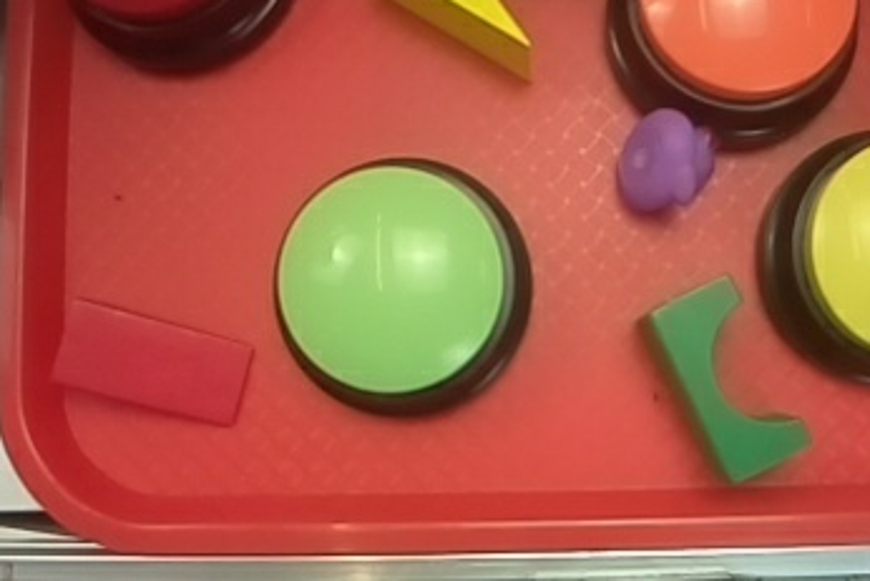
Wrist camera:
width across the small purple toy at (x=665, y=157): 3.0 cm.
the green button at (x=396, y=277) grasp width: 7.8 cm.
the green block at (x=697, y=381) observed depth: 25.9 cm.
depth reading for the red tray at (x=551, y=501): 28.3 cm.
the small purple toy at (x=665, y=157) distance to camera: 26.1 cm.
